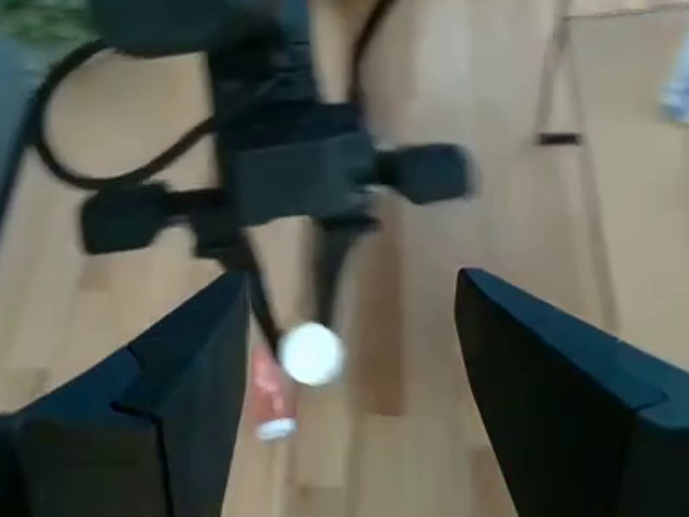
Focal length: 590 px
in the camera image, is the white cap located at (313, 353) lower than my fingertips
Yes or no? Yes.
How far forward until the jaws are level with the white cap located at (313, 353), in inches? 4 in.
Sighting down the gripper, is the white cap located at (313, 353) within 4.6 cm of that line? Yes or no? No.
